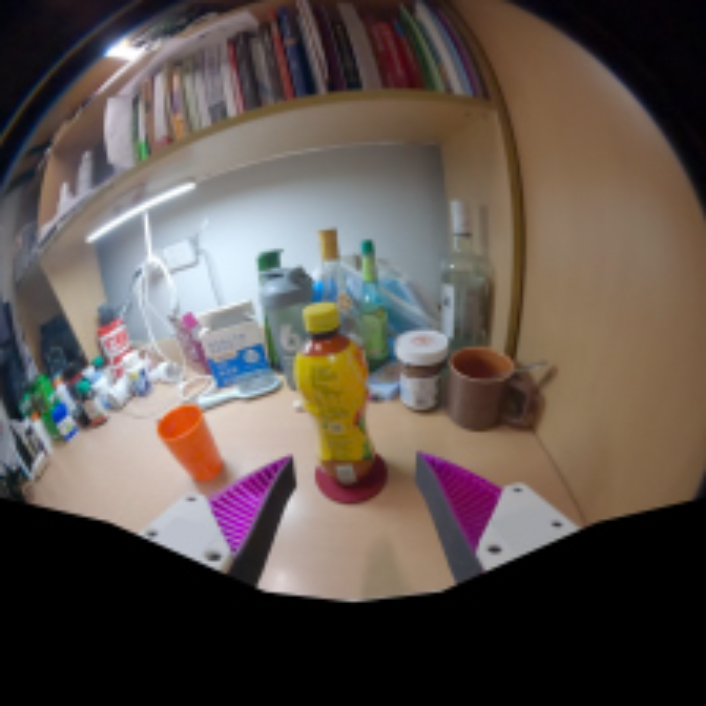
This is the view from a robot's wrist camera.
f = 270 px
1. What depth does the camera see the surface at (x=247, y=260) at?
0.660m
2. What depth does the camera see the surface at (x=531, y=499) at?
0.076m
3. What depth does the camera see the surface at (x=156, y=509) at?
0.262m
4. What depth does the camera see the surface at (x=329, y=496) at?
0.295m
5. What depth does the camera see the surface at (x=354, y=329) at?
0.484m
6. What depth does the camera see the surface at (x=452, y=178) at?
0.452m
